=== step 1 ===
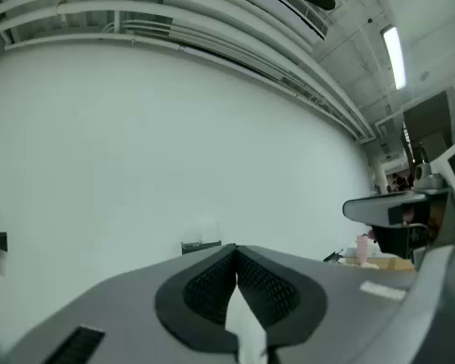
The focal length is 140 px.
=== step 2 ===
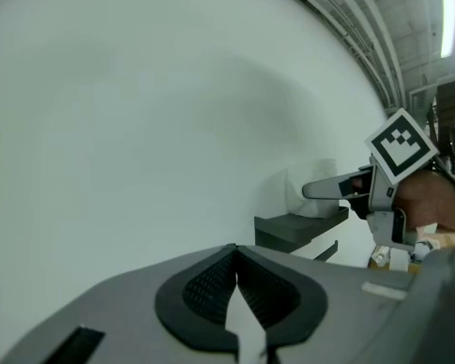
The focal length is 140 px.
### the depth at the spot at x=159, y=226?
182 millimetres

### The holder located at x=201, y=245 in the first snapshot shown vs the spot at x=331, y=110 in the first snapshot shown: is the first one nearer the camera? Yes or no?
yes

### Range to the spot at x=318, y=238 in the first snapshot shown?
1069 millimetres

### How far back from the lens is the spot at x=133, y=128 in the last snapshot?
169 millimetres

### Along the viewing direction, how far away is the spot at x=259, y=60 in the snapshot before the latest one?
1082 millimetres

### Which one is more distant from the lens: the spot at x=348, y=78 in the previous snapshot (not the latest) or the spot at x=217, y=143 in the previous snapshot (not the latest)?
the spot at x=348, y=78 in the previous snapshot (not the latest)

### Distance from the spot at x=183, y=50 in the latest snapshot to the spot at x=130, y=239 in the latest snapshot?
322 millimetres

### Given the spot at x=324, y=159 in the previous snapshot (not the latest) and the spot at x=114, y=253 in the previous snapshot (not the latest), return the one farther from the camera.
the spot at x=324, y=159 in the previous snapshot (not the latest)

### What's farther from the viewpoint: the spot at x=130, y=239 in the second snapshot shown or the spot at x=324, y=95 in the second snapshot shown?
the spot at x=324, y=95 in the second snapshot shown

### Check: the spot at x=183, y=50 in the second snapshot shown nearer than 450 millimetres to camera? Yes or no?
yes

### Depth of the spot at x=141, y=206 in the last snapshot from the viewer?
173 millimetres

